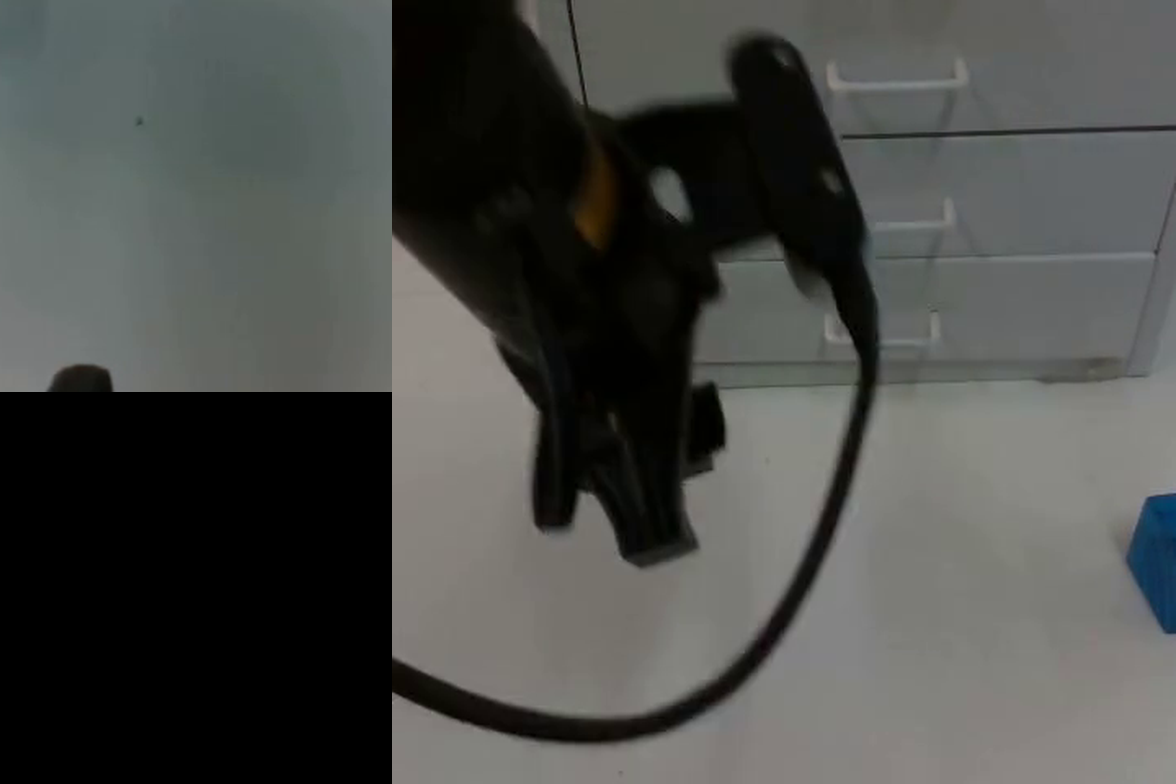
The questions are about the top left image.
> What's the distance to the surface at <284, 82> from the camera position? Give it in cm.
33.9 cm.
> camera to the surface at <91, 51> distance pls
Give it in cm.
33.4 cm.
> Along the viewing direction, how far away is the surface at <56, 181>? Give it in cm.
32.8 cm.
